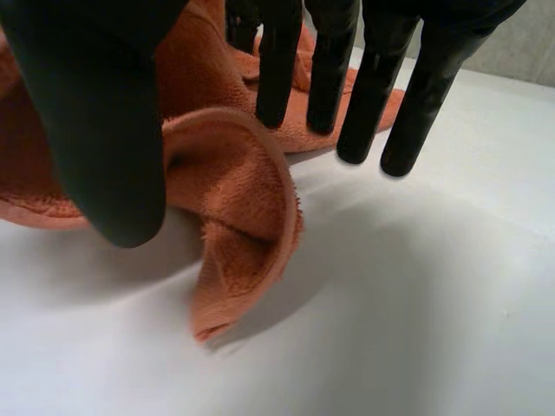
The camera's distance to the spot at (376, 344) comes out to 0.171 meters.
The depth of the spot at (324, 360) is 0.167 meters.
As far as I can tell, the spot at (57, 344) is 0.182 meters from the camera.
Between the spot at (324, 360) and the spot at (57, 344), the distance is 0.142 meters.
The direct distance between the spot at (91, 339) and the spot at (475, 323) works out to 0.205 meters.
